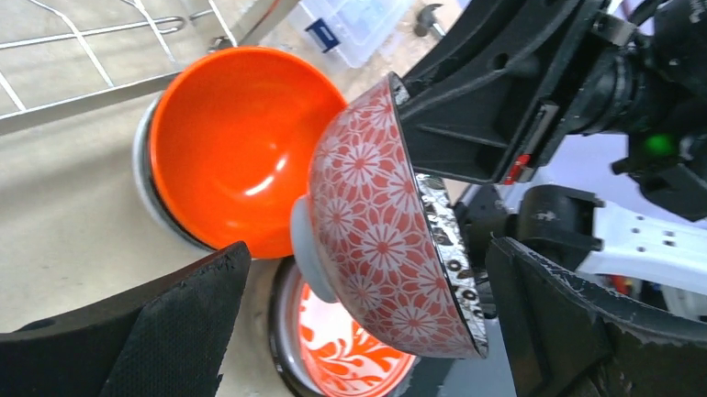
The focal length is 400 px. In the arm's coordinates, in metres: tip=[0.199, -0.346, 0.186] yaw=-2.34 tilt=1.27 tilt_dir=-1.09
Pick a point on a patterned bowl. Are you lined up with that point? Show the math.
Patterned bowl: pixel (379, 249)
Spot straight below the gripper: (265, 261)
Error right in the image ≈ -0.023 m (measured in the arm's xy plane; from this camera angle, the point appears right of the landing spot)
Error up in the image ≈ -0.006 m (measured in the arm's xy plane; from this camera angle, the point appears above the landing spot)
Image right, in the arm's axes = (cos(yaw), sin(yaw)) = (cos(-2.34), sin(-2.34)) = (-0.696, -0.718)
Image up, in the arm's axes = (-sin(yaw), cos(yaw)) = (0.718, -0.696)
Move = error right × image right + error up × image up = -0.023 × (-0.696, -0.718) + (-0.006) × (0.718, -0.696) = (0.012, 0.021) m
New position = tip + move = (0.199, -0.346) + (0.012, 0.021) = (0.211, -0.325) m
Length of the move = √(0.012² + 0.021²) = 0.024 m
Lined up (within 0.02 m)? 0.024 ≥ 0.02, so no
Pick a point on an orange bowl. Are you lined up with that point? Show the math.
Orange bowl: pixel (250, 105)
Spot straight below the gripper: (265, 261)
Error right in the image ≈ -0.011 m
Error up in the image ≈ 0.092 m
Image right, in the arm's axes = (cos(yaw), sin(yaw)) = (cos(-2.34), sin(-2.34)) = (-0.696, -0.718)
Image up, in the arm's axes = (-sin(yaw), cos(yaw)) = (0.718, -0.696)
Move = error right × image right + error up × image up = -0.011 × (-0.696, -0.718) + 0.092 × (0.718, -0.696) = (0.074, -0.056) m
New position = tip + move = (0.199, -0.346) + (0.074, -0.056) = (0.273, -0.402) m
Length of the move = √(0.074² + (-0.056)²) = 0.093 m
Lined up (within 0.02 m)? 0.093 ≥ 0.02, so no
